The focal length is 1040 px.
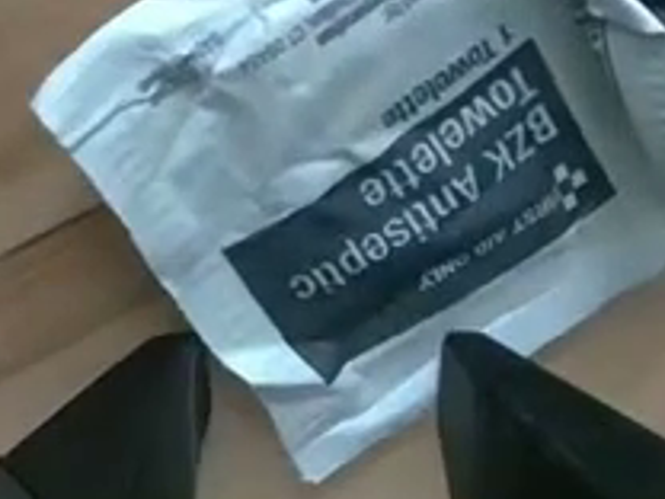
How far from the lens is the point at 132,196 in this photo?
0.090 metres

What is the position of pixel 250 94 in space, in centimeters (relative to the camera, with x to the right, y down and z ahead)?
(-0.7, -1.3, 8.9)

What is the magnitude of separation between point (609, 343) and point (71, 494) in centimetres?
6.3

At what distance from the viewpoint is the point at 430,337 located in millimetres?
103

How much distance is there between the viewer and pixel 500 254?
101 millimetres

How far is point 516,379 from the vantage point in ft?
0.303

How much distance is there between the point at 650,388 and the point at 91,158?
0.065m

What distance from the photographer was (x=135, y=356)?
95 mm

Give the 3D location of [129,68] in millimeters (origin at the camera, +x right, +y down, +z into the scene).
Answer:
(-17, -15, 86)

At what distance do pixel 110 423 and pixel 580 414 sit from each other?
0.123 feet

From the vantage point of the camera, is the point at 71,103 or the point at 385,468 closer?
the point at 71,103

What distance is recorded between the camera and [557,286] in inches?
4.10

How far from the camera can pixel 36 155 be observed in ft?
0.287

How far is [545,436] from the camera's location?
3.20 inches
